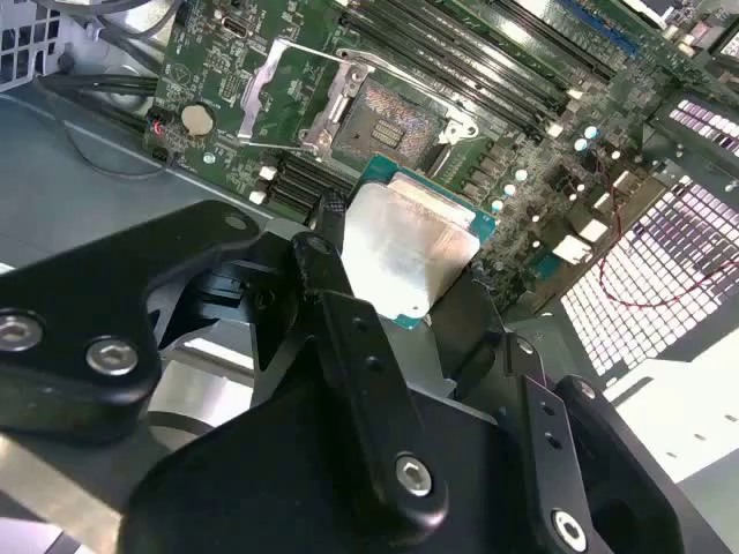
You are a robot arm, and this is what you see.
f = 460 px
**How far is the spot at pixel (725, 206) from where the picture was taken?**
24.2 centimeters.

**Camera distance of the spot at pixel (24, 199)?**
23.2 centimeters.

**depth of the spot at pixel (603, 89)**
28.2 centimeters.

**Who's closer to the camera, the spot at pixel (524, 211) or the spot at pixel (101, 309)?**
The spot at pixel (101, 309).

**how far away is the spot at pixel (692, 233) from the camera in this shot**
25.5 centimeters.

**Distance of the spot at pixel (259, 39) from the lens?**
27.1 centimeters.

